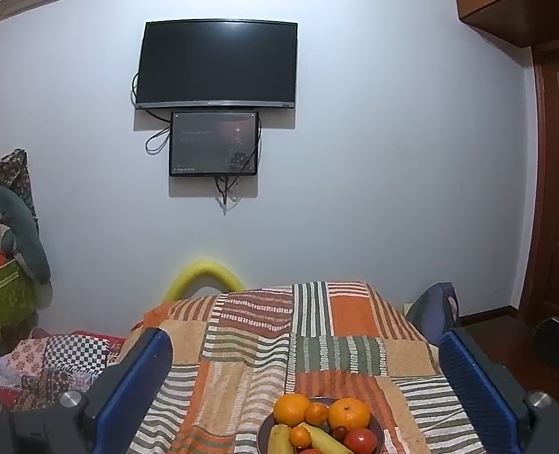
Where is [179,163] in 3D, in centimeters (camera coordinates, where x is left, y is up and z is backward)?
(44.3, 27.8, -136.1)

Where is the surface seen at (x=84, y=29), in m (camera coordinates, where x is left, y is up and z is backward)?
(1.042, 1.027, -1.227)

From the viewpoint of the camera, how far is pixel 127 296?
1.495 meters

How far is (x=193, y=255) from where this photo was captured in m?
1.524

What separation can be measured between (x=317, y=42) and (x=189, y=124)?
759mm

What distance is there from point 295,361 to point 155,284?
108.7cm

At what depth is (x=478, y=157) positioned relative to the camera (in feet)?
5.570

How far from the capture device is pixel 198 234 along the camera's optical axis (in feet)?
4.958

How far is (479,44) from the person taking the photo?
62.06 inches

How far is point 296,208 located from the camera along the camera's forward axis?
5.144 ft

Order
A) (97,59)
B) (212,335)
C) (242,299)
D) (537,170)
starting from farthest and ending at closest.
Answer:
(537,170), (97,59), (242,299), (212,335)

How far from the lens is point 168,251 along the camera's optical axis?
150.0cm

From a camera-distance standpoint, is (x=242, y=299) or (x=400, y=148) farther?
(x=400, y=148)

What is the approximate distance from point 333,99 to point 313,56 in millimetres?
246

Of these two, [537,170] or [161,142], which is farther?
[537,170]

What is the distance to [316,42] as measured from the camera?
1439 mm

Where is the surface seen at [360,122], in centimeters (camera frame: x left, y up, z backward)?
(-40.4, 53.5, -154.6)

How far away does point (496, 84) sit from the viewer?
1.640 metres

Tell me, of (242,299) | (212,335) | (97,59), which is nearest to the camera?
(212,335)

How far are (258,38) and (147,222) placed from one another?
3.301ft

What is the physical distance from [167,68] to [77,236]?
36.17 inches

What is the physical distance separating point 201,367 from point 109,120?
1.276 metres

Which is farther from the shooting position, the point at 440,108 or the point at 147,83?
the point at 440,108
